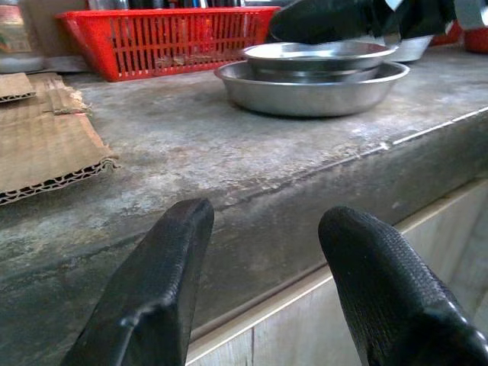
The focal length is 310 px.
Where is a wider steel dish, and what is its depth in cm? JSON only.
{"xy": [304, 95], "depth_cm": 22.5}
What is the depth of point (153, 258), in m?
0.066
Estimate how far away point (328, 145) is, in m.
0.199
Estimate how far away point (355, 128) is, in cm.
22.5
